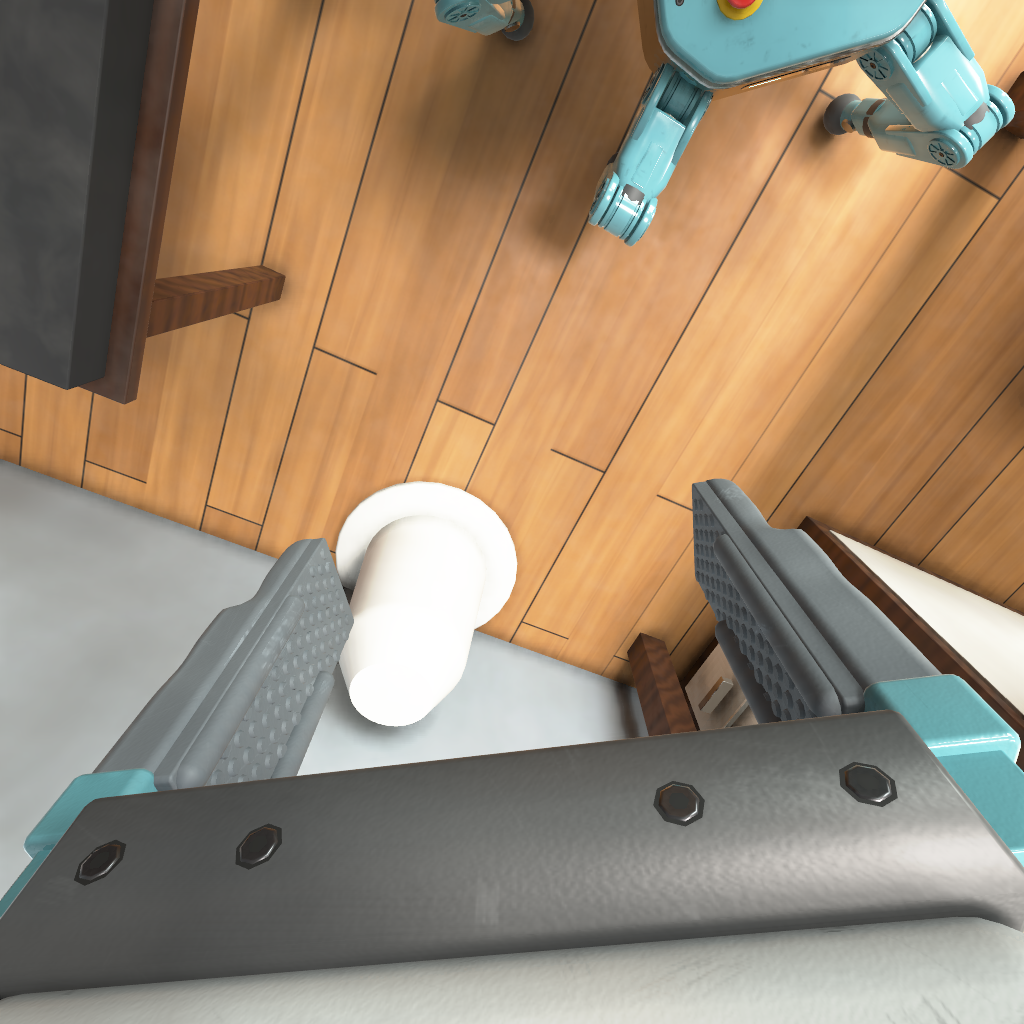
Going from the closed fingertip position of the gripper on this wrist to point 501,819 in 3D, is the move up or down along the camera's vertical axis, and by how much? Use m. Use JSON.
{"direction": "down", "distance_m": 0.019}

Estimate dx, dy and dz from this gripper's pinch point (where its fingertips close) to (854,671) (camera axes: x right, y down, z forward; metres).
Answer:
(0.047, 0.010, -0.074)

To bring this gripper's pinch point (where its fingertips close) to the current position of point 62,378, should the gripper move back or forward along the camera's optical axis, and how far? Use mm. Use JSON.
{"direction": "forward", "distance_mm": 328}

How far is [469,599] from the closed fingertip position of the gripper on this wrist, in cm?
82.5

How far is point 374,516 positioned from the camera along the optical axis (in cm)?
107.8

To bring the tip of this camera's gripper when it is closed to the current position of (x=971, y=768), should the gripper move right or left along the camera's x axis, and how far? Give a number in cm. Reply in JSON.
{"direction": "right", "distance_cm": 5.2}

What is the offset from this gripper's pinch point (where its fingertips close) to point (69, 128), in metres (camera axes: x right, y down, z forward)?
(-0.312, -0.282, 0.250)

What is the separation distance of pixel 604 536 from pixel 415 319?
52.6 cm

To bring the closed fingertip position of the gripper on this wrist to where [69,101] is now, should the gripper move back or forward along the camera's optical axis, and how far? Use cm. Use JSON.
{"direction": "forward", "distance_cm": 24.3}

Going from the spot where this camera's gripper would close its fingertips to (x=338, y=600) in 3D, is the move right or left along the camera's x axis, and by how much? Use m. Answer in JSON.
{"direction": "left", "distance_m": 0.047}

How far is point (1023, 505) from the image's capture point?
42.33 inches

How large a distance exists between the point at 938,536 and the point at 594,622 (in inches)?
26.91

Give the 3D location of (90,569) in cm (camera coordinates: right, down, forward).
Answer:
(-68.0, 9.3, 92.3)

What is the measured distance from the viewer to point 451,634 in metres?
0.861

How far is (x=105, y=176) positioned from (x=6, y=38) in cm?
8.6

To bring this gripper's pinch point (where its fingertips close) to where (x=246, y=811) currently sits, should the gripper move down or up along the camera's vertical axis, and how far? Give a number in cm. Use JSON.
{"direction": "down", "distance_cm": 2.2}

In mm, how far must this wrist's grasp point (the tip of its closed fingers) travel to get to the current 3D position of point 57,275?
499

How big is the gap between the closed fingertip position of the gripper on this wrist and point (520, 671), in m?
1.054

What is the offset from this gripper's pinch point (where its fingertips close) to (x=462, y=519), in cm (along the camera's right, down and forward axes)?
(-9.3, 0.2, 92.4)

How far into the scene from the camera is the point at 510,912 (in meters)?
0.049
